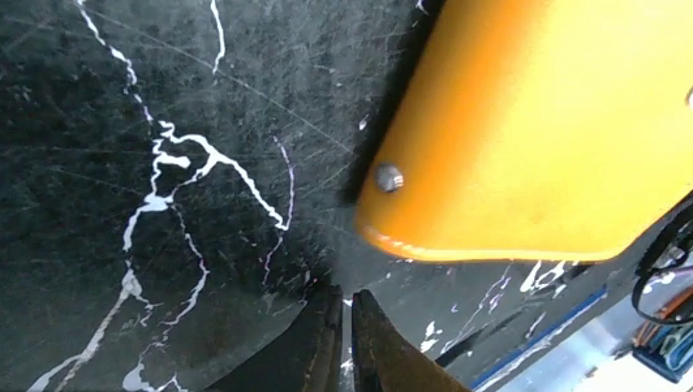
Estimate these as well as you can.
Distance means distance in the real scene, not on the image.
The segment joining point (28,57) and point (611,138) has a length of 10.0 cm.
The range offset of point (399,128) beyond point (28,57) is 4.5 cm.
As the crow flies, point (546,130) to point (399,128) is 2.7 cm.
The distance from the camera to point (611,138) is 11.1 cm.
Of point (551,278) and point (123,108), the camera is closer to point (123,108).
